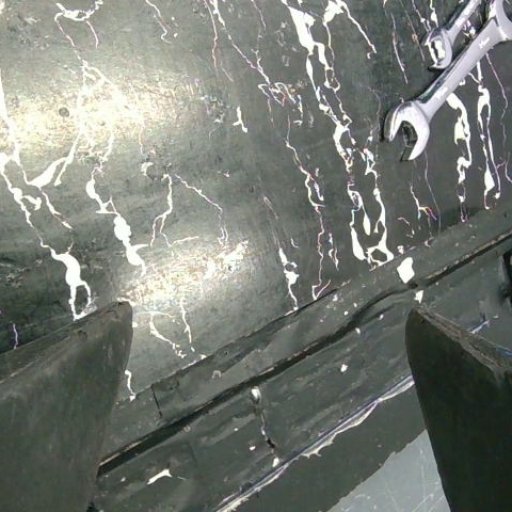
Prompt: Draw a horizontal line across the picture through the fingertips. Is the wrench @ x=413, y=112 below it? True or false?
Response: false

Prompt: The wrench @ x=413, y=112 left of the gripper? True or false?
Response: false

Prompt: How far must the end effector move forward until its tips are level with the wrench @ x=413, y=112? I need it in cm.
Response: 24.0 centimeters

